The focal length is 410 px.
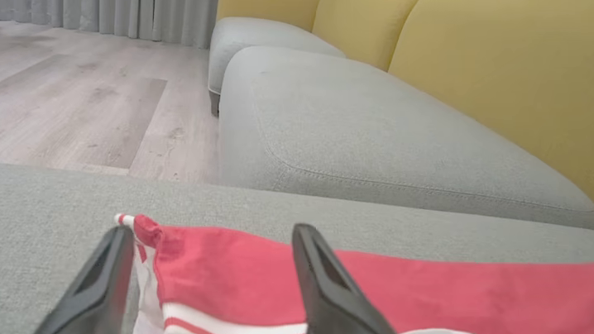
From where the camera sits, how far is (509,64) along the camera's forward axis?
1055mm

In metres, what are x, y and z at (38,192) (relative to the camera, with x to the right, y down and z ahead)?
(-0.208, 0.019, 0.294)

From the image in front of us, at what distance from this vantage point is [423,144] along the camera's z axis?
0.70 m

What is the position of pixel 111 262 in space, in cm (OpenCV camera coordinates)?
(-4.0, 2.1, 8.1)

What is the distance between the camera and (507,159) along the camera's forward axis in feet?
2.41

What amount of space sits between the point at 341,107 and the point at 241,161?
0.22 meters

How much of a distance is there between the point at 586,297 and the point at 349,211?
17.7 centimetres

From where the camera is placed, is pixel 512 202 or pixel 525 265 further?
pixel 512 202

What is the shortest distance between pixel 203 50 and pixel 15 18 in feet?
5.20

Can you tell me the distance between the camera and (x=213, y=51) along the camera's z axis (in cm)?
190.7

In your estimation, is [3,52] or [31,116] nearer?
[31,116]

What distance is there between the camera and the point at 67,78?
184.6 centimetres

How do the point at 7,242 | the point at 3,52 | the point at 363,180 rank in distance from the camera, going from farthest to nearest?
the point at 3,52
the point at 363,180
the point at 7,242

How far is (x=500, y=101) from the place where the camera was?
105.2 cm

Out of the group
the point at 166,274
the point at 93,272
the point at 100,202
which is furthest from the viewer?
the point at 100,202

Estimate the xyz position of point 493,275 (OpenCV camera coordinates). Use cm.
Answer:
(12.5, 7.1, 28.7)

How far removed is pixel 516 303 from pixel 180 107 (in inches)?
67.40

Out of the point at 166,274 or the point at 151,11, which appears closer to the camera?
the point at 166,274

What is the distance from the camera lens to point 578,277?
1.018 ft

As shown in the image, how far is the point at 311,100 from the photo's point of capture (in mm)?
815

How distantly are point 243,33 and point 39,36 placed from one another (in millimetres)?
1769

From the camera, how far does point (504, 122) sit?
1.02 m

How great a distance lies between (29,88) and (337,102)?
146.4 centimetres
